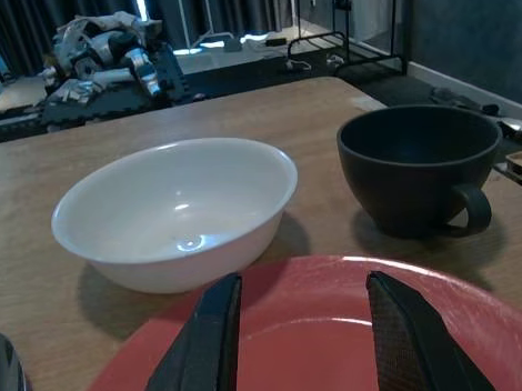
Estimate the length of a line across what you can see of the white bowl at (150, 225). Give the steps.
Real size ≈ 13.8 cm
Edges: (70, 252), (297, 176)
Size in the image = sqrt((297 - 70)^2 + (252 - 176)^2) = 239 px
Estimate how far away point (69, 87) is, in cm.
154.4
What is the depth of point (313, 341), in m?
0.230
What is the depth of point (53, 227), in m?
0.264
